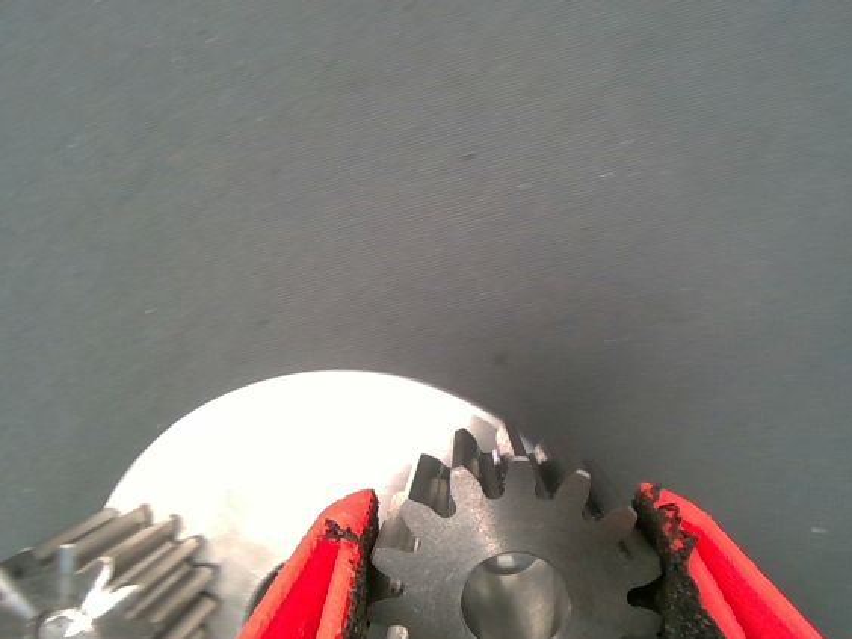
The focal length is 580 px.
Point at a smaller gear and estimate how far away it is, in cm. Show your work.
Location: (515, 605)
Opposite edges: (381, 572), (652, 580)
Span in pixels = sqrt((652 - 381)**2 + (580 - 572)**2) = 271 px
Physical span ~ 3.8 cm
Depth = focal length * physical span / span in pixels = 580 * 3.8 / 271 = 8.1 cm
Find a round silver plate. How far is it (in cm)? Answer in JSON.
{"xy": [296, 438], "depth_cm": 14.2}
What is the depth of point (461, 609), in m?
0.081
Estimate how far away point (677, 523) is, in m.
0.079
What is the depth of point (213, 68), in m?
0.139
